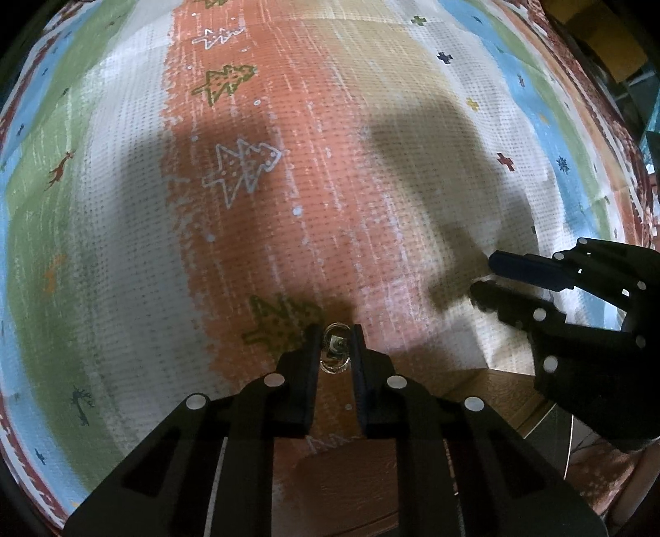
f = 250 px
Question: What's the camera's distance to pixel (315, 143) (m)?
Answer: 0.121 m

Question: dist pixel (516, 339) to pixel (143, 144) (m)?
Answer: 0.268 m

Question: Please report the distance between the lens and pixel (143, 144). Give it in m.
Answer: 0.101 m

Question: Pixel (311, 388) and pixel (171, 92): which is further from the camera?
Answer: Pixel (171, 92)

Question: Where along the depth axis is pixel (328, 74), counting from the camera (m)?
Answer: 0.125 m

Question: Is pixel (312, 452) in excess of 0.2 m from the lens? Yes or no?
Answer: No

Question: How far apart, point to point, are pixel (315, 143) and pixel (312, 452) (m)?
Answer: 0.166 m

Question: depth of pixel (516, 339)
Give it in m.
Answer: 0.139 m

